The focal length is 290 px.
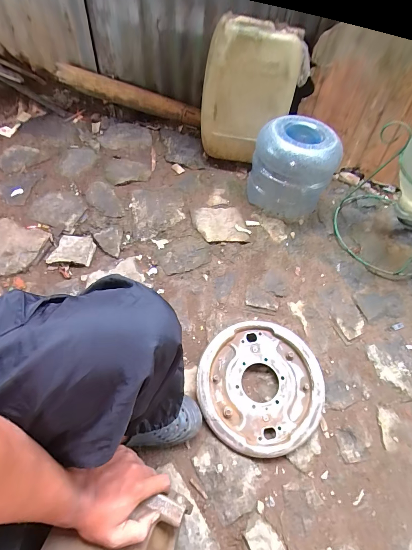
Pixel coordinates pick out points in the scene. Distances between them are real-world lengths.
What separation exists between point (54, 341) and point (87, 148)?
37.22 inches

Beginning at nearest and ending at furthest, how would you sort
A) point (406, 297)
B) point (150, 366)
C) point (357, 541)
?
point (150, 366) < point (357, 541) < point (406, 297)

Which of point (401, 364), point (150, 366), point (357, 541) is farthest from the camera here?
point (401, 364)

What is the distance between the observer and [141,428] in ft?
1.637

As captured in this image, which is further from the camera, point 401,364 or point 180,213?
point 180,213

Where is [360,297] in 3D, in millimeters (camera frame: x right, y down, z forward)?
(461, 66, 870)

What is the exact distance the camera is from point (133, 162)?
102.3cm

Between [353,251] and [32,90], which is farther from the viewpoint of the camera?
[32,90]

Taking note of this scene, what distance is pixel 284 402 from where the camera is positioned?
68.8cm

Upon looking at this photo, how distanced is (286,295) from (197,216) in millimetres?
378

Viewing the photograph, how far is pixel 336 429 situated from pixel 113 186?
3.123ft

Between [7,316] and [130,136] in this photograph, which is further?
[130,136]

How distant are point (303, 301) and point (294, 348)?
0.566 ft

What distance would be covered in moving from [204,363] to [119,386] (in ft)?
1.450

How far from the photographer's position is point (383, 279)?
904 millimetres

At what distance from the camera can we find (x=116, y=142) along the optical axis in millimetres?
1036

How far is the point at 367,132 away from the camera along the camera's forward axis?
41.62 inches

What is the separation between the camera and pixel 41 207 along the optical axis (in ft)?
2.923

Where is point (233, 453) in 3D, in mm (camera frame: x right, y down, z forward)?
(60, 393, 644)

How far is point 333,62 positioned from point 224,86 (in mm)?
363

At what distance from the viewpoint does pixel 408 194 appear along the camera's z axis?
84.2 cm

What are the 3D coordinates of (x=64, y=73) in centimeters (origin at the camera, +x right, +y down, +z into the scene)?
(-47.2, -66.9, 97.2)

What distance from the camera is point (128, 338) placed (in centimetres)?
27.6
